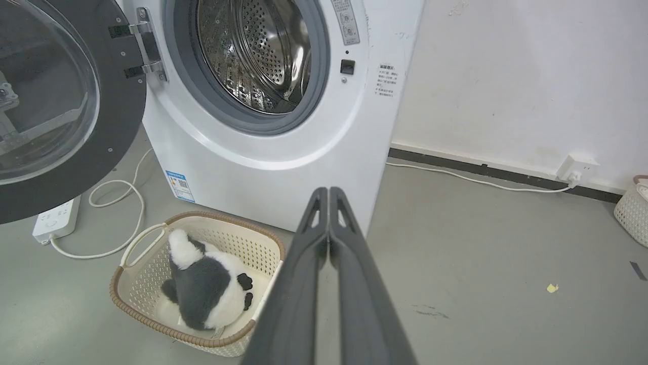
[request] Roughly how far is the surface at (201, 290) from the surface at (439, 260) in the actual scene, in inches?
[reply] 23.4 inches.
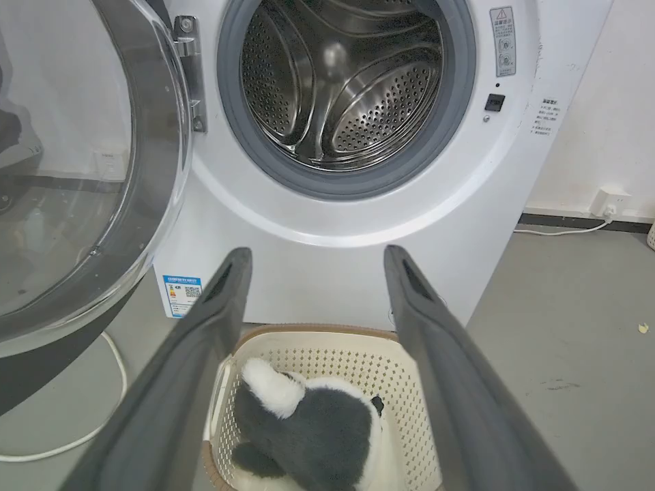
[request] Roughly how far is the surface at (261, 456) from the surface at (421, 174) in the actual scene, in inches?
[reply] 18.4 inches.
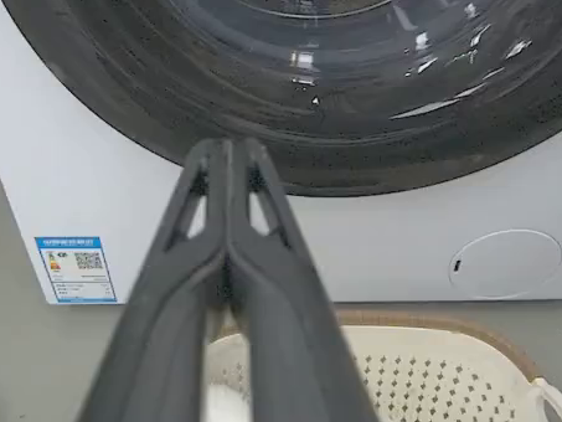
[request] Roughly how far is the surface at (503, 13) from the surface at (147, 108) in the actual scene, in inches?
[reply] 10.9 inches.
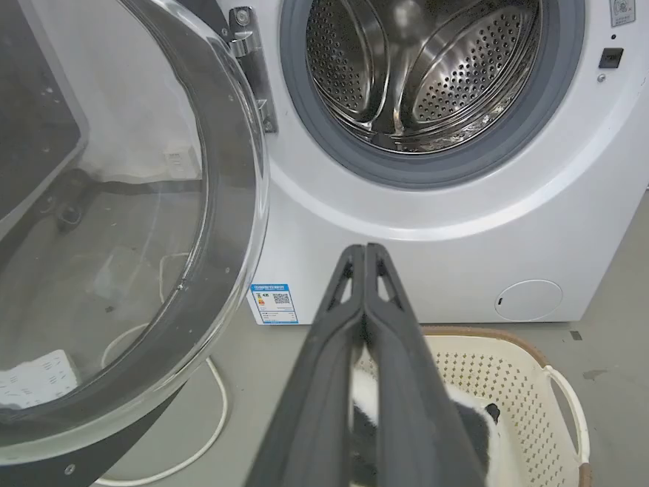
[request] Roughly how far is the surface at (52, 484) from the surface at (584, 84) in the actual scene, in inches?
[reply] 24.6 inches.
